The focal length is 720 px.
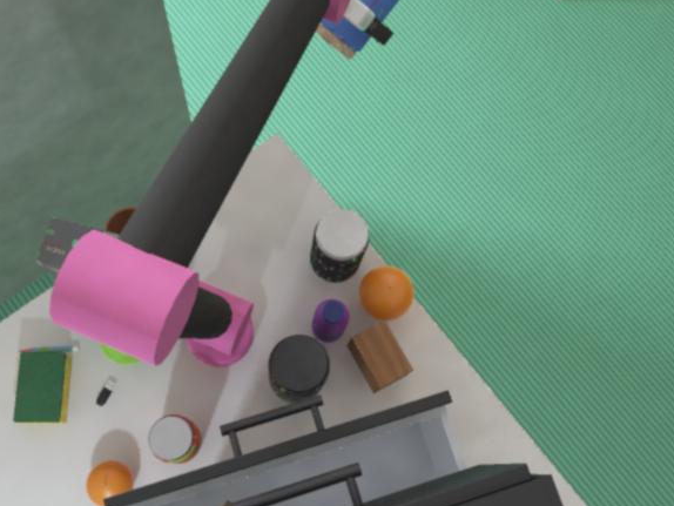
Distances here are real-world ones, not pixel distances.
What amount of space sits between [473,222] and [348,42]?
1.015m

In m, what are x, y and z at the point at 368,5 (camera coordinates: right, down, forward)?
(0.047, -0.373, 1.101)

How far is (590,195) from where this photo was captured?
2.094 m

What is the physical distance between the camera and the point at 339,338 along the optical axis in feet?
3.606

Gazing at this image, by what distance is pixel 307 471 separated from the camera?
0.762m

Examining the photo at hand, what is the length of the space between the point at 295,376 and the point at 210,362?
15.6 cm

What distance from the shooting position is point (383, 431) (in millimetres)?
681

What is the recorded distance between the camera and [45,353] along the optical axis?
101.6 centimetres

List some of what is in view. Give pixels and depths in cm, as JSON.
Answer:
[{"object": "jar", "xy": [174, 439], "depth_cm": 94.0}, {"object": "block", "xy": [379, 356], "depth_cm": 102.5}, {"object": "bottle", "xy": [330, 321], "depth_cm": 99.5}]

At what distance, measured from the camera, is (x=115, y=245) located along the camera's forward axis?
1.735 feet

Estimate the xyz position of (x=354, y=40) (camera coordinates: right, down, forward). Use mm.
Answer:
(26, -326, 1123)

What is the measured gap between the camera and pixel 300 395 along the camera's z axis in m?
0.961

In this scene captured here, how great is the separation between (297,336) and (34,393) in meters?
0.383

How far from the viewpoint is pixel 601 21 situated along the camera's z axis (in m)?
2.269

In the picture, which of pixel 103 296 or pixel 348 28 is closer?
pixel 103 296

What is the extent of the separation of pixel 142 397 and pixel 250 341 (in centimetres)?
17.9

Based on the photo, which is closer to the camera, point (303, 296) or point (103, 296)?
point (103, 296)
